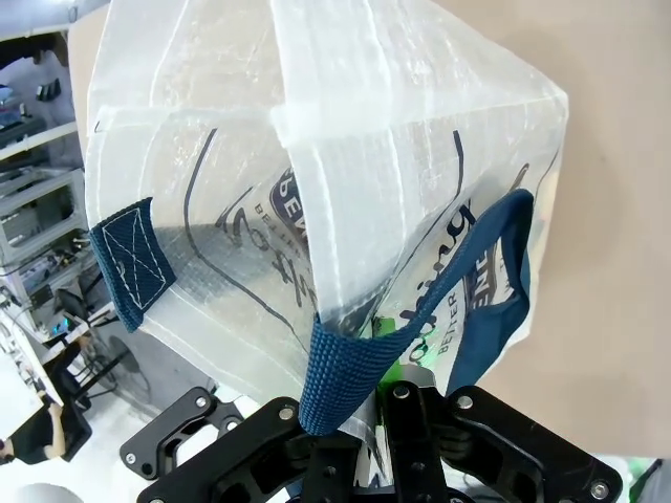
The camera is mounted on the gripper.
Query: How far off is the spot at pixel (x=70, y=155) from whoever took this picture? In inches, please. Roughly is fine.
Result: 77 inches
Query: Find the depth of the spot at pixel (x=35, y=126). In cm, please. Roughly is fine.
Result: 188 centimetres
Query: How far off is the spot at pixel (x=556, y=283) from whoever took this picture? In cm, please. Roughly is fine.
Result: 34 centimetres
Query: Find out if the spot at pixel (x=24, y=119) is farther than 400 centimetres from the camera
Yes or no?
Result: no
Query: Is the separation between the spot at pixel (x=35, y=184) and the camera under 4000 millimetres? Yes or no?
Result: yes
